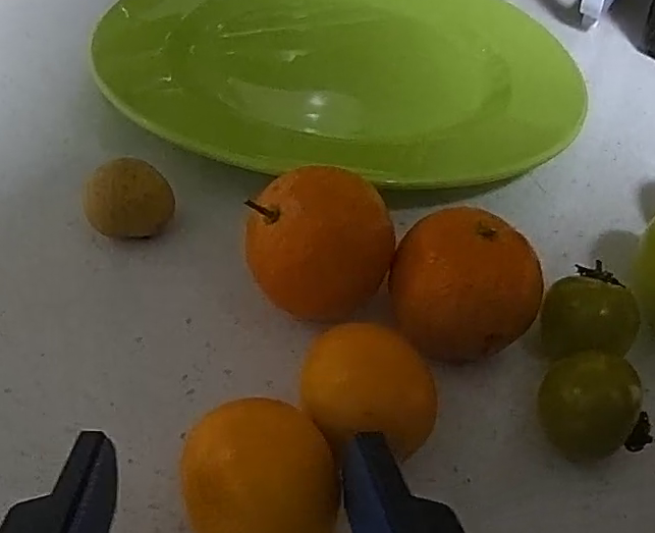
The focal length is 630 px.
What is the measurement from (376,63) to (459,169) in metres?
0.099

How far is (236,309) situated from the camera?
0.583 ft

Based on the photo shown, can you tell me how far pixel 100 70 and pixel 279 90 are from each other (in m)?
0.074

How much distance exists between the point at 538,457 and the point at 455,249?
0.193 ft

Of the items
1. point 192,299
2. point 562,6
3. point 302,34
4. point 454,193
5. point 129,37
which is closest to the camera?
point 192,299

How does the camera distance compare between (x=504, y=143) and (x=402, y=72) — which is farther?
(x=402, y=72)

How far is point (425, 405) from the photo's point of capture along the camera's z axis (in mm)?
138

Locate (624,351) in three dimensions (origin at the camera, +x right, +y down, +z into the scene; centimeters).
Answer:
(8.6, 2.3, 16.4)

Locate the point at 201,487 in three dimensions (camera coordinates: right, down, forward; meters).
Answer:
(-0.024, 0.043, 0.116)

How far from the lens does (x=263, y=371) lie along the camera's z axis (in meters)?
0.165

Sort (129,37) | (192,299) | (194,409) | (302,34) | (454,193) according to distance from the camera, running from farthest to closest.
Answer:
(302,34), (129,37), (454,193), (192,299), (194,409)

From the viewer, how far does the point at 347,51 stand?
0.286 metres

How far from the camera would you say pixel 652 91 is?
0.315m

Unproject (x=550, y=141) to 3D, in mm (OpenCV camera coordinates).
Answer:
(85, -47, 223)

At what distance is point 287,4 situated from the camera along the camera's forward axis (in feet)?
1.045

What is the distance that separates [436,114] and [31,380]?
7.28 inches

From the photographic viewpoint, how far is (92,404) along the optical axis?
0.151 m

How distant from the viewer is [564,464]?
0.153 metres

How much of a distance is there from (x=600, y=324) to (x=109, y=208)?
0.145m

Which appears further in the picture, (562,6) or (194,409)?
(562,6)

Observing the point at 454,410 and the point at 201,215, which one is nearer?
the point at 454,410

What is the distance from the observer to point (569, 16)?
0.373 m
